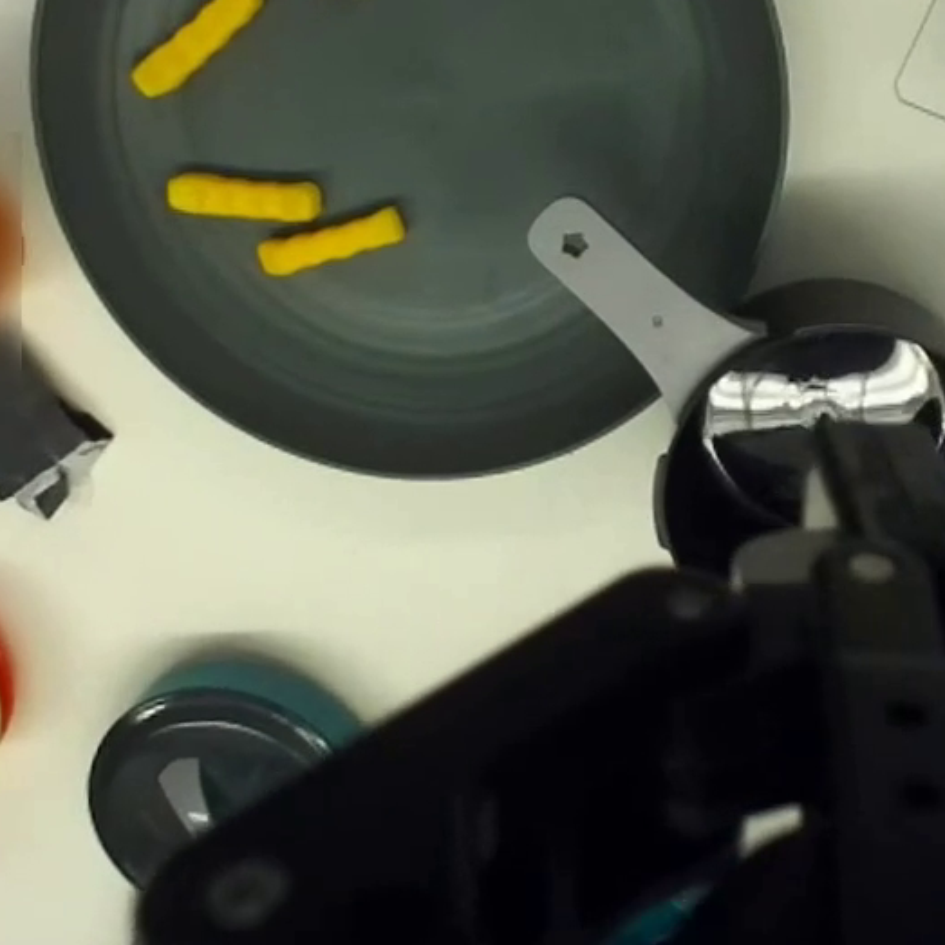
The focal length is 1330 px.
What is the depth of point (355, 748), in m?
0.101
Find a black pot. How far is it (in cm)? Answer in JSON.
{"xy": [839, 309], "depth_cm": 43.6}
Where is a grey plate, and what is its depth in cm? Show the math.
Pixel: (486, 85)
Endpoints: (33, 93), (786, 93)
Span in the image = 786 − 33 = 753 px
True span ≈ 25.2 cm
Distance = focal length × true span ÷ span in the image = 1330 × 25.2 ÷ 753 = 44.5 cm
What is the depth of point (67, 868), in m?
0.587
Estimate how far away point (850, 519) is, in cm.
14.2
